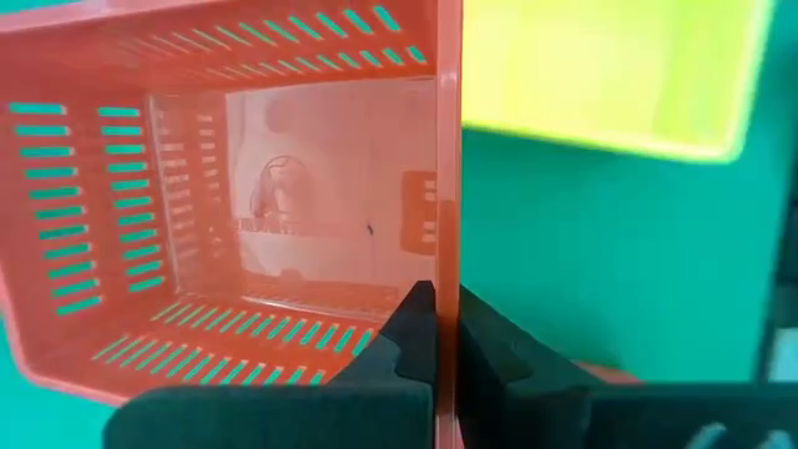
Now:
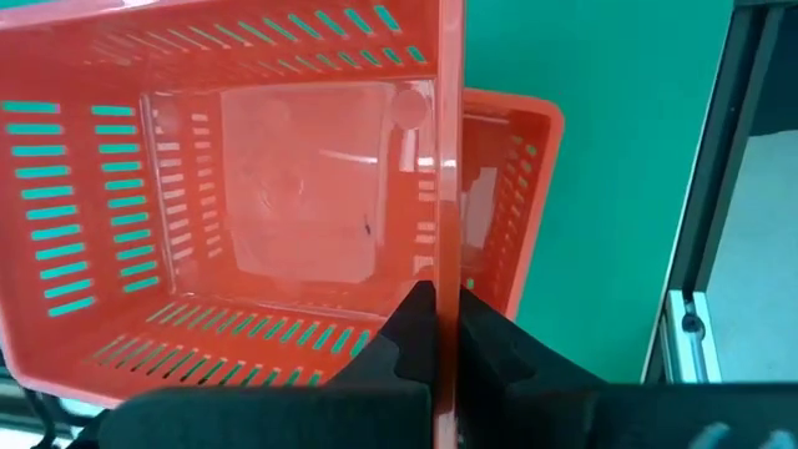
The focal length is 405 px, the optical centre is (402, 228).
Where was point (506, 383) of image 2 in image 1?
on the gripper
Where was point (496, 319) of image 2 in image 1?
on the gripper
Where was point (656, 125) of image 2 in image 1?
hidden
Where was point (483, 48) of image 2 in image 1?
[617, 333]
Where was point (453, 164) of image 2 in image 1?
moved
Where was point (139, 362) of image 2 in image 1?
moved
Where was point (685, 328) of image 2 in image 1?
out of view
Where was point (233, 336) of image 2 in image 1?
moved
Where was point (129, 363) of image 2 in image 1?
moved
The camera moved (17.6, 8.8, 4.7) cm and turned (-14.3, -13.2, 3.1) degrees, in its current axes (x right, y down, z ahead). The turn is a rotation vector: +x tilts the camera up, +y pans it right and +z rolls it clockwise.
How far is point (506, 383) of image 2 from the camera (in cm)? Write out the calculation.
In image 1: it moves with the camera, so can't triangulate
Depth ≈ 5.7 cm
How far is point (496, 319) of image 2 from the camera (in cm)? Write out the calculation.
In image 1: it moves with the camera, so can't triangulate
Depth ≈ 7.8 cm
